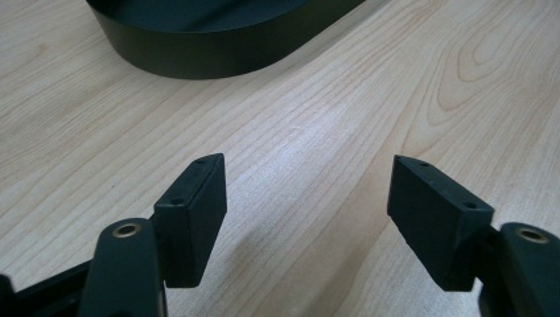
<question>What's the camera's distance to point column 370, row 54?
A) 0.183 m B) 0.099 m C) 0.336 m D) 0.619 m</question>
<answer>A</answer>
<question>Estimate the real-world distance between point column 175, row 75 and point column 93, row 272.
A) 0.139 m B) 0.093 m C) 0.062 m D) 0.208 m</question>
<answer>A</answer>
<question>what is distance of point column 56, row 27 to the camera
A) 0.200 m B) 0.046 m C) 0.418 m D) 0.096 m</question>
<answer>A</answer>
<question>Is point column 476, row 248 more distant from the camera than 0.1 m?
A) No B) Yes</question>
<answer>A</answer>
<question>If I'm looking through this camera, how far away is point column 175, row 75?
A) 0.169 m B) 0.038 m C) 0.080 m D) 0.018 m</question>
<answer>A</answer>
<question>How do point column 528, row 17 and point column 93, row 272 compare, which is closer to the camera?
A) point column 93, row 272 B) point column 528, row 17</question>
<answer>A</answer>
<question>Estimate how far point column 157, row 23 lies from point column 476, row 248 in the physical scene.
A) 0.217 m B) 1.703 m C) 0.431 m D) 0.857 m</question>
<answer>A</answer>
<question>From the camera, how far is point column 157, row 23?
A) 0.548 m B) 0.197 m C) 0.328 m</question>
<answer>B</answer>
